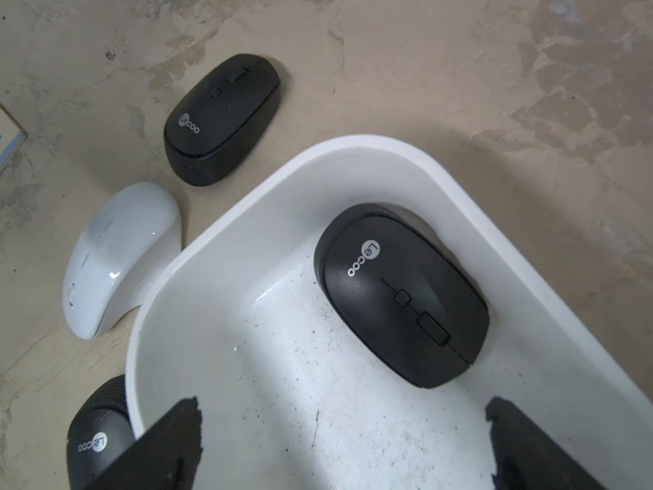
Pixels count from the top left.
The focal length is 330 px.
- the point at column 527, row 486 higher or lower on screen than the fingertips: lower
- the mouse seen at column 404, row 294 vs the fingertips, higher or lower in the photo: higher
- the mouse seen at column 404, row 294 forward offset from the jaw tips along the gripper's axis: 3 inches
